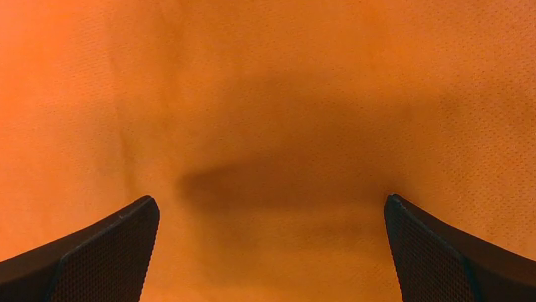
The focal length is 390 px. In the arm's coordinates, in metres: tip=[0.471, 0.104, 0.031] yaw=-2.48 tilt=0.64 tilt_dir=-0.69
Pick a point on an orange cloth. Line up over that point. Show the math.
Orange cloth: pixel (265, 71)
Where the gripper would land: (274, 193)
Error right in the picture ≈ -0.002 m
Error up in the picture ≈ 0.048 m
Picture right, in the arm's axes = (cos(yaw), sin(yaw)) = (cos(-2.48), sin(-2.48)) = (-0.789, -0.614)
Picture up, in the arm's axes = (-sin(yaw), cos(yaw)) = (0.614, -0.789)
Move = error right × picture right + error up × picture up = -0.002 × (-0.789, -0.614) + 0.048 × (0.614, -0.789) = (0.031, -0.037) m
Target = tip + move = (0.471, 0.104) + (0.031, -0.037) = (0.502, 0.067) m
Distance to move = √(0.031² + (-0.037)²) = 0.048 m
Lined up to begin with (within 0.02 m)? 0.048 ≥ 0.02, so no
